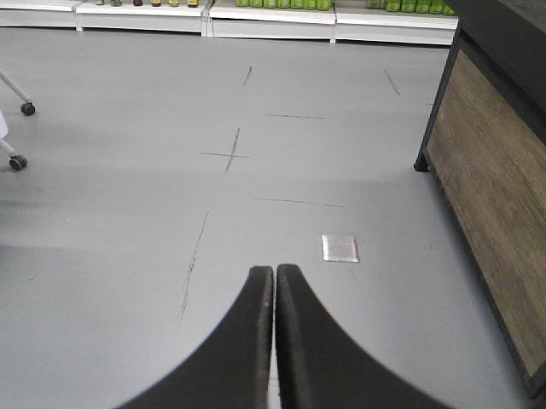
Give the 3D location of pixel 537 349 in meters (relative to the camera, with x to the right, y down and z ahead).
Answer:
(0.577, 0.349, 0.923)

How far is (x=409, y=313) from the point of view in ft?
3.98

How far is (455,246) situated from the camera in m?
1.44

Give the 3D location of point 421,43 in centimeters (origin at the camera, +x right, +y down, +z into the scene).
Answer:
(110.1, -109.7, 314.3)

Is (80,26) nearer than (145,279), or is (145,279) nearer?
(145,279)

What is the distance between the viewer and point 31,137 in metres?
1.92

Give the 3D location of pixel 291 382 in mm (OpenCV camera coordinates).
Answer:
(3, 34, 75)

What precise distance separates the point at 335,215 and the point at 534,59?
2.719 feet

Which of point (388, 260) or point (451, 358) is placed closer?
point (451, 358)

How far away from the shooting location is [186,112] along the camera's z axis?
2.18 m

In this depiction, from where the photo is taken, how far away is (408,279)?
1325mm

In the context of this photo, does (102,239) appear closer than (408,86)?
Yes

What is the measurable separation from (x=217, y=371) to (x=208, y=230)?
1.42 metres

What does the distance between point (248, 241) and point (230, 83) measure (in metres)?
1.34

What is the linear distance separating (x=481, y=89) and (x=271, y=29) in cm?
214.9

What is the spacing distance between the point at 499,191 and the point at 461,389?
0.52 meters

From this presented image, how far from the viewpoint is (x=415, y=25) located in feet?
10.08

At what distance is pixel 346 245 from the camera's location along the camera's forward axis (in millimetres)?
1426

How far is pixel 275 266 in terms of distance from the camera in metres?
1.34

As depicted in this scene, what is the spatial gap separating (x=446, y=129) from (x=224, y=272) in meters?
0.94

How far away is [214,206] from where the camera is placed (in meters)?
1.58

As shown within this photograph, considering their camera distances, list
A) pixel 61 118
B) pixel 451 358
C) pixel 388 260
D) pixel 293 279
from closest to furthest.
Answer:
pixel 293 279 → pixel 451 358 → pixel 388 260 → pixel 61 118

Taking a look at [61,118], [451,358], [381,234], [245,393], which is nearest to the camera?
[245,393]
